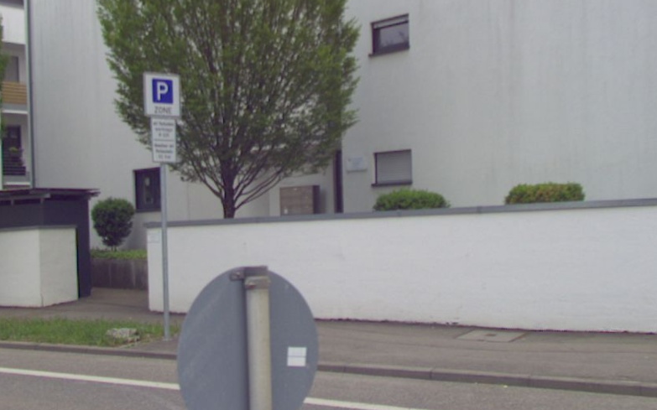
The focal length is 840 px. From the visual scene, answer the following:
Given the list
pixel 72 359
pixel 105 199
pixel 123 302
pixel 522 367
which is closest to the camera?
pixel 522 367

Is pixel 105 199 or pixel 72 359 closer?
pixel 72 359

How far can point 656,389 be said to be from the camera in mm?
7792

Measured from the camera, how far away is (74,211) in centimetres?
1807

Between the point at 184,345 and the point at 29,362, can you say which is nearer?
the point at 29,362

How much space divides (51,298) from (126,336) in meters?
6.54

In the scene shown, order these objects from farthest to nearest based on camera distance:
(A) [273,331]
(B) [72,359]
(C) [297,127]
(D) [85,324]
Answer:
(C) [297,127] → (D) [85,324] → (A) [273,331] → (B) [72,359]

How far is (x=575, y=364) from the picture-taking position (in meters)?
8.63

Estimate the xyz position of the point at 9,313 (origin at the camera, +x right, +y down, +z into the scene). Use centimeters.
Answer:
(-647, 213, 1624)

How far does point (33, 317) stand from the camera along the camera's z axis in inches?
552

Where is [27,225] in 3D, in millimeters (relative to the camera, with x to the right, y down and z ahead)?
(-6412, 429, 17155)

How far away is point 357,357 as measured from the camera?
9.53 m

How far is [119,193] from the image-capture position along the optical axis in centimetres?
2233

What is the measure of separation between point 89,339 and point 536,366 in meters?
6.13

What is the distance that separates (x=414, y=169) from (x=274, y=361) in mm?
9261

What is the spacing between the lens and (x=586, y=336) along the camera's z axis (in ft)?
34.0

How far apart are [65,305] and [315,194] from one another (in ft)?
23.3

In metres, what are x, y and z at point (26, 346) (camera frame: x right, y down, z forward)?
(-4.43, 2.02, 11.75)

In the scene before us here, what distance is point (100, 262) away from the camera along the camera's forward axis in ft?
66.6

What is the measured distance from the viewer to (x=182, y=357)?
1031cm

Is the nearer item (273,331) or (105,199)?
(273,331)

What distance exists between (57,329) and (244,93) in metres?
4.89

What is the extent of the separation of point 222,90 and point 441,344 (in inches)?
226
